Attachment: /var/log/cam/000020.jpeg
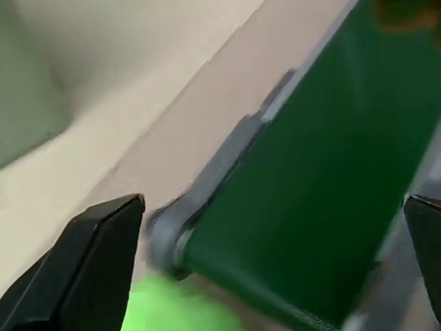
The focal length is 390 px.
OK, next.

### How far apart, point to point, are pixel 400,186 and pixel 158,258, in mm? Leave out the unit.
114

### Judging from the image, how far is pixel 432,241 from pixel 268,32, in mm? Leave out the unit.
319

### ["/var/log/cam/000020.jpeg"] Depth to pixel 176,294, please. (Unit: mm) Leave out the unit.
179

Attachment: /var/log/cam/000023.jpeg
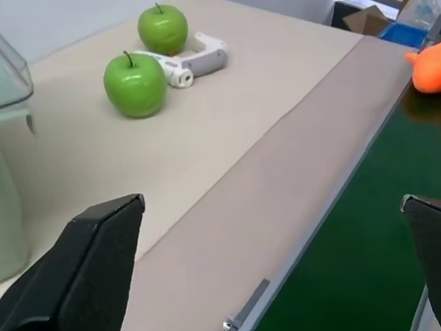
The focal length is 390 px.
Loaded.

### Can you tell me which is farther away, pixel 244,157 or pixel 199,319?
pixel 244,157

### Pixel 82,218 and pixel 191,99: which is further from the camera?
pixel 191,99

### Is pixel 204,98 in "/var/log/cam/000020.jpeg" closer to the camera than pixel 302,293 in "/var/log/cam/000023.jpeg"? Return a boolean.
false

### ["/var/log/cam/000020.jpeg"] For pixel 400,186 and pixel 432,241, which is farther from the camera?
pixel 400,186

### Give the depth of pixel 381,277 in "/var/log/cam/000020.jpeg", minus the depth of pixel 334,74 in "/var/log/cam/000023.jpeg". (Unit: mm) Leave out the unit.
-433

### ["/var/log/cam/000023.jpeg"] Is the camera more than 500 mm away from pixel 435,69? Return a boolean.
false

